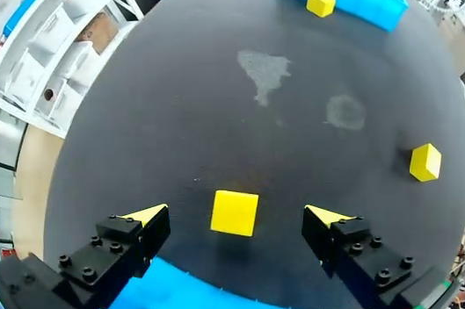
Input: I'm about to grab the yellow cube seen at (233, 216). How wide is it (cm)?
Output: 3.1
